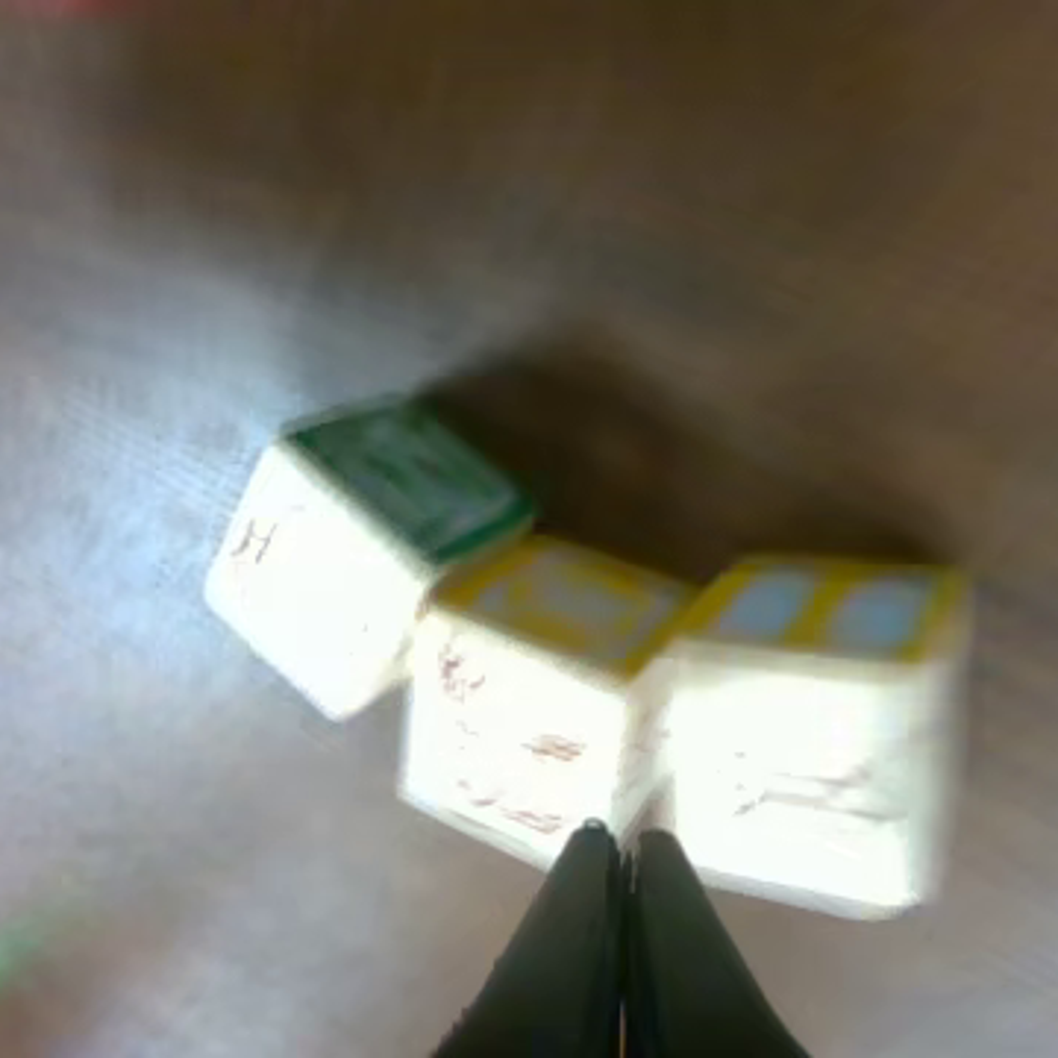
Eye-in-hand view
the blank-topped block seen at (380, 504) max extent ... 4.2 centimeters
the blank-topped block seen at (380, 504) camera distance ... 12.5 centimeters
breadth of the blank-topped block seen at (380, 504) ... 2.9 centimeters
